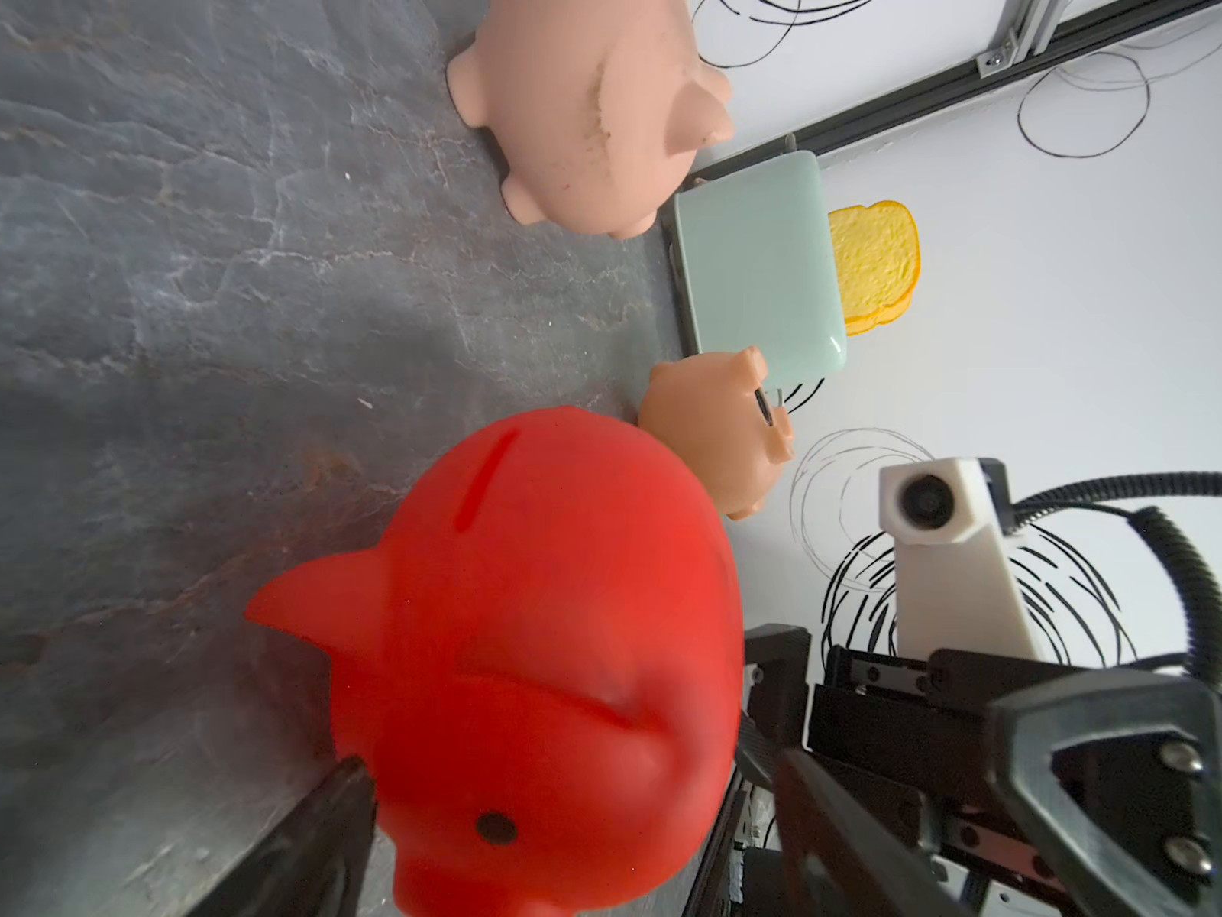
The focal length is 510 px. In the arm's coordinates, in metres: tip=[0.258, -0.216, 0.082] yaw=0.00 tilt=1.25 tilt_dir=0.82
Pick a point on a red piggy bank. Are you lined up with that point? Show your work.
Red piggy bank: pixel (532, 632)
Spot straight below the gripper: (572, 754)
Error right in the image ≈ -0.009 m
Error up in the image ≈ 0.020 m
Image right, in the arm's axes = (cos(yaw), sin(yaw)) = (cos(0.00), sin(0.00)) = (1.000, 0.000)
Image up, in the arm's axes = (-sin(yaw), cos(yaw)) = (0.000, 1.000)
Move = error right · image right + error up · image up = -0.009 · (1.000, 0.000) + 0.020 · (0.000, 1.000) = (-0.009, 0.020) m
New position = tip + move = (0.258, -0.216) + (-0.009, 0.020) = (0.249, -0.196) m
Distance to move = √((-0.009)² + 0.020²) = 0.022 m
Lined up (within 0.02 m)? 0.022 ≥ 0.02, so no
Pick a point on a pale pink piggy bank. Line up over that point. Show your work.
Pale pink piggy bank: pixel (588, 84)
Spot straight below the gripper: (572, 754)
Error right in the image ≈ 0.050 m
Error up in the image ≈ 0.220 m
Image right, in the arm's axes = (cos(yaw), sin(yaw)) = (cos(0.00), sin(0.00)) = (1.000, 0.000)
Image up, in the arm's axes = (-sin(yaw), cos(yaw)) = (0.000, 1.000)
Move = error right · image right + error up · image up = 0.050 · (1.000, 0.000) + 0.220 · (0.000, 1.000) = (0.050, 0.220) m
New position = tip + move = (0.258, -0.216) + (0.050, 0.220) = (0.308, 0.004) m
Distance to move = √(0.050² + 0.220²) = 0.226 m
Lined up before the move (within 0.02 m)? 0.226 ≥ 0.02, so no
